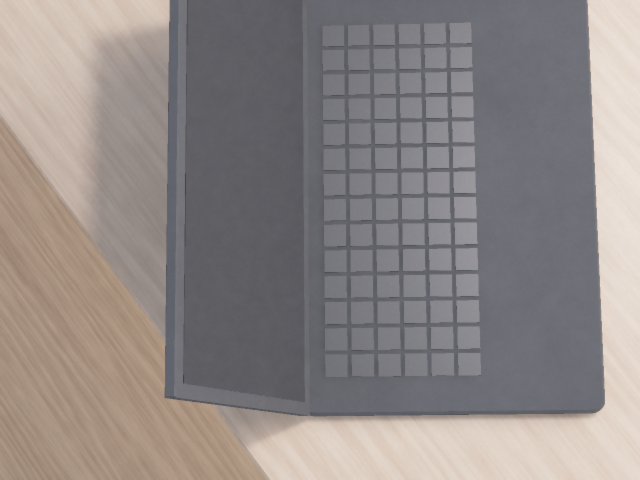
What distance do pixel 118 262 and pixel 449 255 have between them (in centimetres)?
24.4

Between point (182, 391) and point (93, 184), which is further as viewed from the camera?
point (93, 184)

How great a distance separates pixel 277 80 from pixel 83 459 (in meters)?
0.997

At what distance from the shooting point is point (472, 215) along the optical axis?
1.041 meters

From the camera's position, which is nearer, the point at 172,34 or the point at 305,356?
the point at 172,34

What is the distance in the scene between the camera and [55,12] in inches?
43.21

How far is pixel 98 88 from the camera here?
1.085 metres

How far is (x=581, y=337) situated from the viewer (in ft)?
3.352

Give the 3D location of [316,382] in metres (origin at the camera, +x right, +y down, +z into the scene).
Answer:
(-0.003, 0.102, 1.024)

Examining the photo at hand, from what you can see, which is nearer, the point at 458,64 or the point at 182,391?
the point at 182,391

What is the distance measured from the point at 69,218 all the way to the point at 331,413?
0.998m

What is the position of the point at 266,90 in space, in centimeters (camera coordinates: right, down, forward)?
(-3.7, -10.4, 99.7)

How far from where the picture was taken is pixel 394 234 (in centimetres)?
104.1

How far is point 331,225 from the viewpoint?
3.425ft

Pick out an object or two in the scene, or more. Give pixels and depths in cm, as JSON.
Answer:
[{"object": "laptop", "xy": [382, 208], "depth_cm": 104.5}]

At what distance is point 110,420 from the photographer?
1.891 meters

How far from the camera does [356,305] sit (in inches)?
40.64

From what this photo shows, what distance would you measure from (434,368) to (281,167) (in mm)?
180
